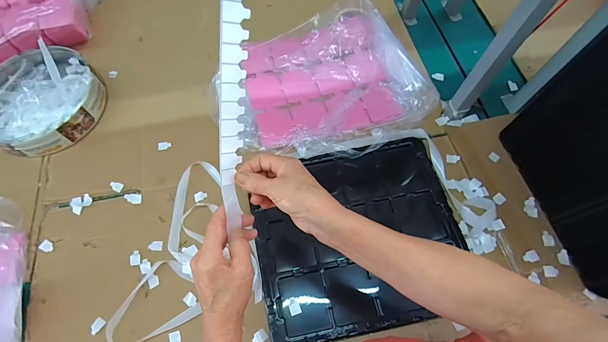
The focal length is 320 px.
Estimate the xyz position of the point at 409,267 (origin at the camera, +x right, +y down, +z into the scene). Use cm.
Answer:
(10.8, 10.0, 33.9)

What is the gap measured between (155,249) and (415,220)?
19.59 inches

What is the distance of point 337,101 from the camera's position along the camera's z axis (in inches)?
29.19

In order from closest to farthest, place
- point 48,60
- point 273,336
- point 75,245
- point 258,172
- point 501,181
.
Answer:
1. point 258,172
2. point 273,336
3. point 75,245
4. point 501,181
5. point 48,60

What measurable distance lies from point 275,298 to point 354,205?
226 mm

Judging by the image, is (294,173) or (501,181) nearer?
(294,173)

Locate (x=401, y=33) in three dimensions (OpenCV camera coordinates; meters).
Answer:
(0.250, -0.359, 0.858)

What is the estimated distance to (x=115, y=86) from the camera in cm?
76.5

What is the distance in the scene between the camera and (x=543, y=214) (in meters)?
0.634

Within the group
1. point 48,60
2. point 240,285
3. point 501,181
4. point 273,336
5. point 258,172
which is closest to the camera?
point 240,285

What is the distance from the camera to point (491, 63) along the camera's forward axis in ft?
1.917

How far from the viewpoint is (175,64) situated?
80.8 centimetres

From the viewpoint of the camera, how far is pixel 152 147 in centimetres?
70.0

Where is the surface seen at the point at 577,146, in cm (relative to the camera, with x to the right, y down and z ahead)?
(47.9, -4.2, 59.4)

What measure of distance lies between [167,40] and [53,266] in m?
0.594

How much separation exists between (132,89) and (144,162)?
0.700ft

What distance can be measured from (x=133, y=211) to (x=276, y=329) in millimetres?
365

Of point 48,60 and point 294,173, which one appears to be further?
point 48,60

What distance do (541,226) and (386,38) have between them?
0.481 m

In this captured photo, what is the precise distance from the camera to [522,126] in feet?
2.181

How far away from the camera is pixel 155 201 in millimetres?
642

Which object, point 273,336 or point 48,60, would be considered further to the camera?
point 48,60

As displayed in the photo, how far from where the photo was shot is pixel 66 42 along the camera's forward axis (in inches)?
30.79
